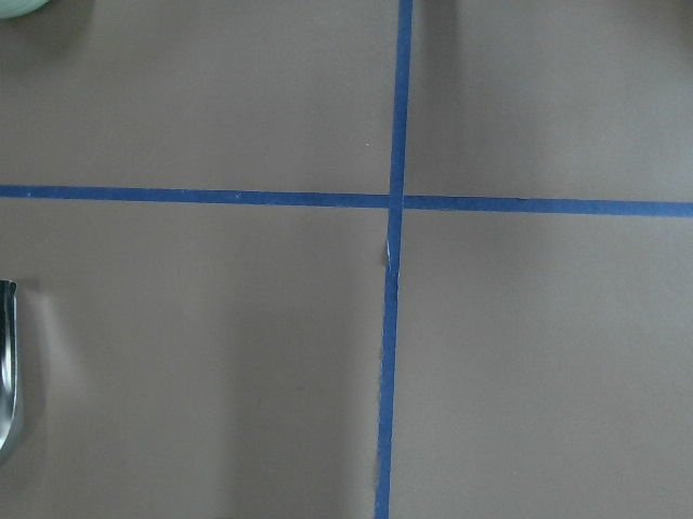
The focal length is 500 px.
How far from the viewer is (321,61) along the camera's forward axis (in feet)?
1.224

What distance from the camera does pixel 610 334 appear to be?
1.123 ft

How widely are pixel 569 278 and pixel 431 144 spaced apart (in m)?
0.135

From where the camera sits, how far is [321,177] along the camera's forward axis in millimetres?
369

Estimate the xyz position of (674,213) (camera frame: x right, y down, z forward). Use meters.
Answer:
(0.223, -0.030, 0.342)

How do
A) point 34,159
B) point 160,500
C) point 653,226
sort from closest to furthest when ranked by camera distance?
point 653,226, point 160,500, point 34,159

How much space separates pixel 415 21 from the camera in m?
0.367

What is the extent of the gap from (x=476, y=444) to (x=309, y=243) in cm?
18.5

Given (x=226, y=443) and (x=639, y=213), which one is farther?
(x=226, y=443)

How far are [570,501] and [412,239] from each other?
20.8 centimetres

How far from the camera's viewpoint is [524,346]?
34.8 centimetres

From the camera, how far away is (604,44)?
1.155ft

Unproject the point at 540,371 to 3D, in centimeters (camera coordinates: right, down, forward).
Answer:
(13.3, 7.9, 34.6)

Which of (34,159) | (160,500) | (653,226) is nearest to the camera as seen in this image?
(653,226)

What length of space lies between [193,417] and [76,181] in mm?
204

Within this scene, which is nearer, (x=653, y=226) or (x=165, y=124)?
(x=653, y=226)

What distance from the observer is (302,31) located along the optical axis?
0.376m

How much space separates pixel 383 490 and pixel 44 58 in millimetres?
421

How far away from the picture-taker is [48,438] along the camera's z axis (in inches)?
15.01

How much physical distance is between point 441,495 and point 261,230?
228mm

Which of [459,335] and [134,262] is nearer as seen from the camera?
[459,335]

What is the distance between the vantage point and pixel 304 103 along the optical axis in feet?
1.223

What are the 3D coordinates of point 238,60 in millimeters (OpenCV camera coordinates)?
(-83, -150, 380)
